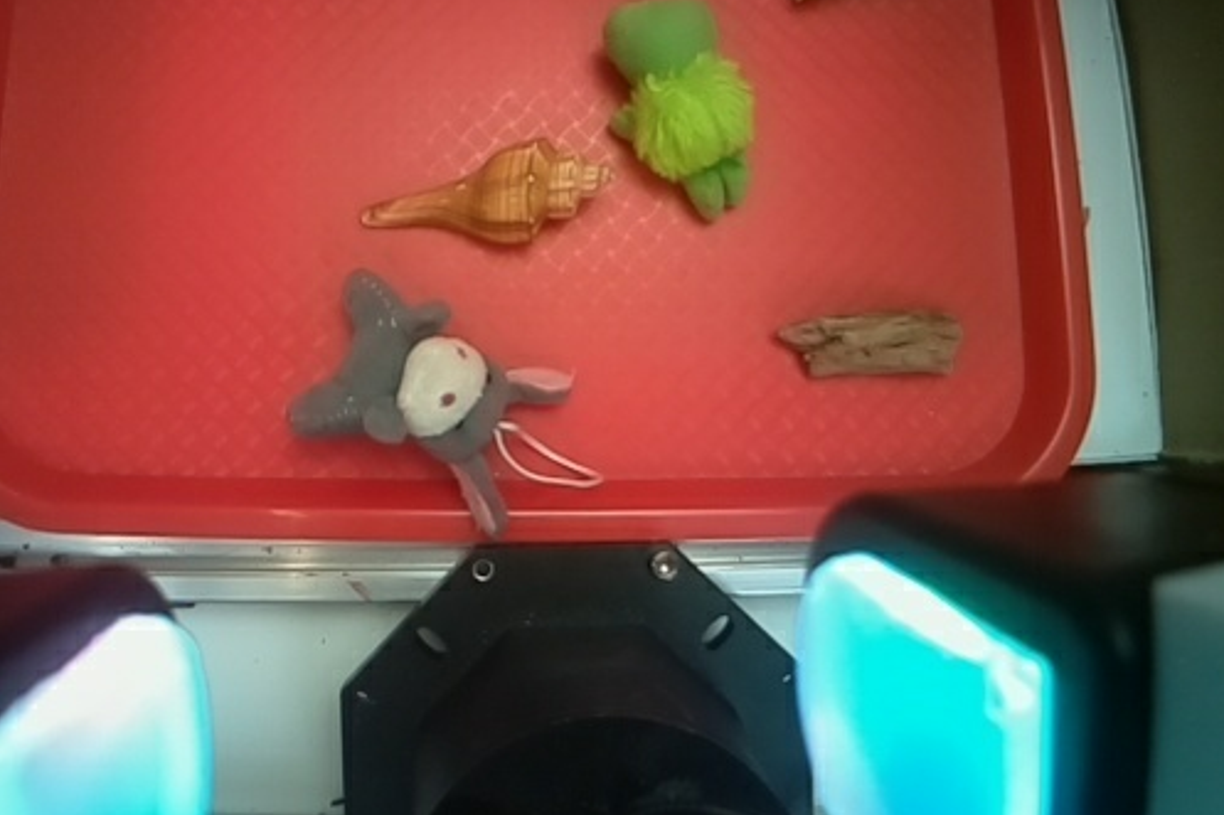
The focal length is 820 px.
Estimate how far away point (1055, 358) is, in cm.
28.3
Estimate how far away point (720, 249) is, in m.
0.29
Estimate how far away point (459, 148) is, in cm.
29.7
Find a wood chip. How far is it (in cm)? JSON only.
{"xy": [875, 341], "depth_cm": 28.0}
